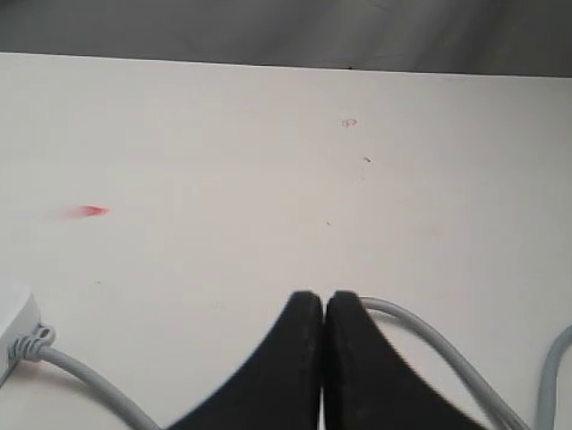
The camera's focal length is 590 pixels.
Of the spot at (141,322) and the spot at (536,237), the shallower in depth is the spot at (141,322).
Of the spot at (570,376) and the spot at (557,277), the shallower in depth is the spot at (570,376).
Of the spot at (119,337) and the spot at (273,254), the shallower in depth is the spot at (119,337).
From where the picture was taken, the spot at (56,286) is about 37.5 cm away.
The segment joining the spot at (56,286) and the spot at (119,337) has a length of 6.2 cm.
